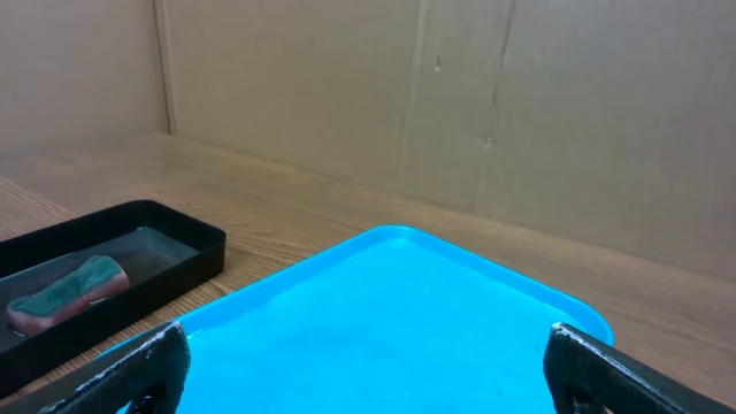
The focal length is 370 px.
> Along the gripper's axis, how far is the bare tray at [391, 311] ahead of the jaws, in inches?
9.2 inches.
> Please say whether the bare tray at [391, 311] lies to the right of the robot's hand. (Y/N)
Y.
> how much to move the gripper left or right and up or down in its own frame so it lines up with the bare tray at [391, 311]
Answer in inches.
1.0 inches right; 7.4 inches down.
